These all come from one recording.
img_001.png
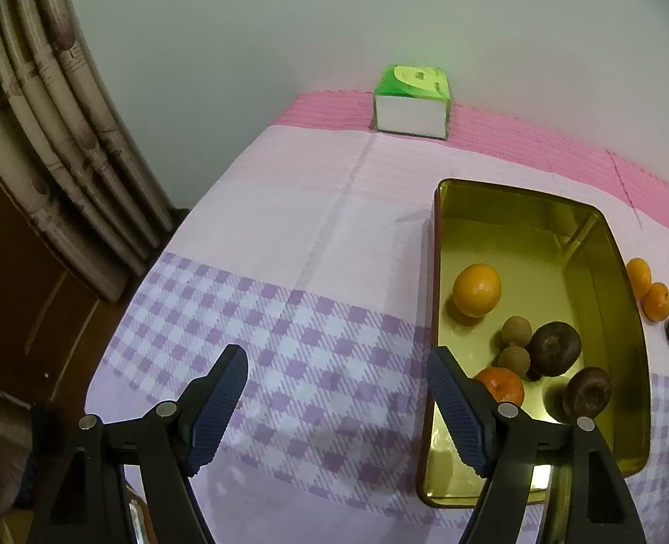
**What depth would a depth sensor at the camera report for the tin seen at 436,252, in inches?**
Approx. 7.2 inches

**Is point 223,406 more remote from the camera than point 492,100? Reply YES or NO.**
NO

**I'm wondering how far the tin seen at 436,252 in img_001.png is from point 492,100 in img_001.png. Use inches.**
Approx. 14.0 inches

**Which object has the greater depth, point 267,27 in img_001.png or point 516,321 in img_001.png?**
Point 267,27 in img_001.png

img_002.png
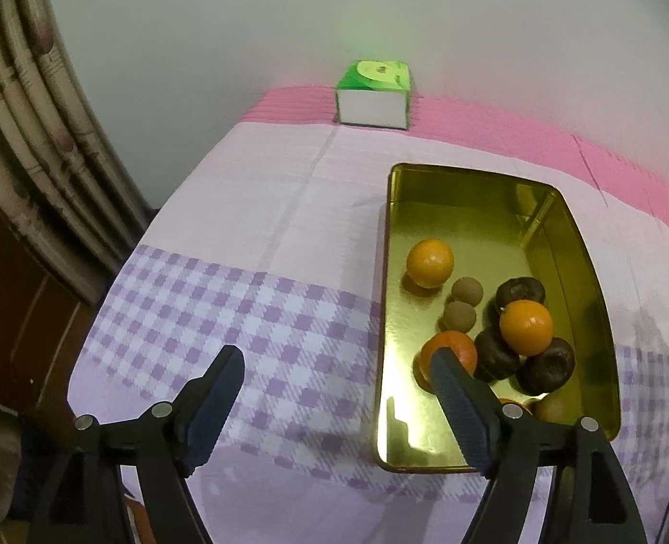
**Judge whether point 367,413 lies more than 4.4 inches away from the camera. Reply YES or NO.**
YES

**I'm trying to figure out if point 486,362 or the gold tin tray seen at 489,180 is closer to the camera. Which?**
Point 486,362

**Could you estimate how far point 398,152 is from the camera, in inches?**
Approx. 12.7 inches

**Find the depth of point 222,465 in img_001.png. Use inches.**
Approx. 6.3 inches

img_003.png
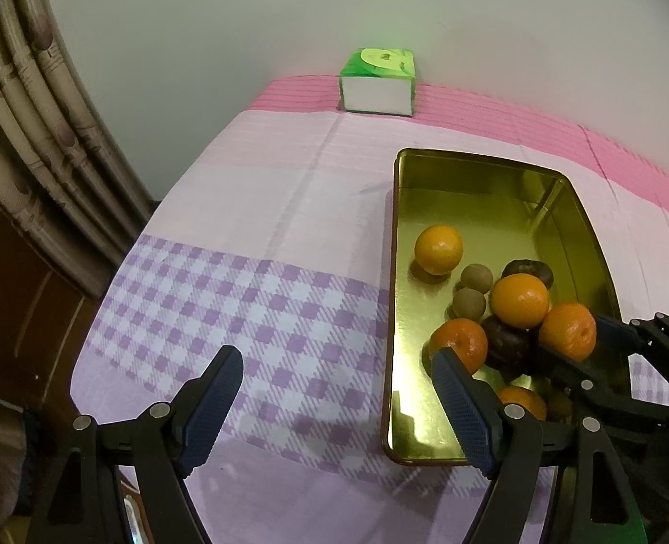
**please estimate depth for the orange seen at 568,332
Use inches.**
Approx. 5.0 inches

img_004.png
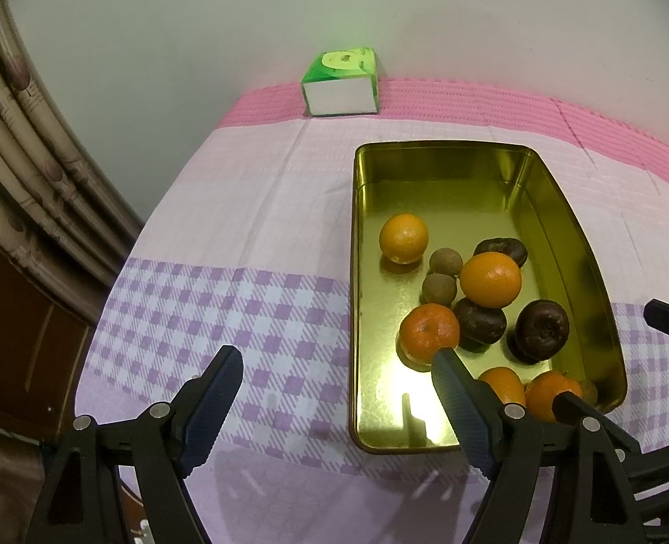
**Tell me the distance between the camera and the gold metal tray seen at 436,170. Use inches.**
Approx. 10.0 inches

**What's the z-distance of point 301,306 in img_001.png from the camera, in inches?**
Approx. 8.7 inches

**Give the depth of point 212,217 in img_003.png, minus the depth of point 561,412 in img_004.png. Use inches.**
7.0 inches

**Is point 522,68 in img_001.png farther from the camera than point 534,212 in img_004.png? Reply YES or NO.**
YES

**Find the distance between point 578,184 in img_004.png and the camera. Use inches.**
Approx. 9.4 inches

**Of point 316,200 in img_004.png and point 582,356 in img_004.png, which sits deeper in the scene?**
Point 316,200 in img_004.png

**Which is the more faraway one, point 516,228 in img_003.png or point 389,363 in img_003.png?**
Point 516,228 in img_003.png

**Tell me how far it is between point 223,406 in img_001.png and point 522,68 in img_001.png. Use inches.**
Approx. 19.9 inches

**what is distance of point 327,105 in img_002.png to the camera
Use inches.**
Approx. 15.8 inches

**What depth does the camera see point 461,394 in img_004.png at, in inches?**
Approx. 3.2 inches

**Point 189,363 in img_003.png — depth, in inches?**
Approx. 7.8 inches

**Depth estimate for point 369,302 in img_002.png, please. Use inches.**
Approx. 8.7 inches

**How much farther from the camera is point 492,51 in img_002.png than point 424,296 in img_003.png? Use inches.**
3.7 inches

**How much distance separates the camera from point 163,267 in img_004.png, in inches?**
Approx. 10.2 inches

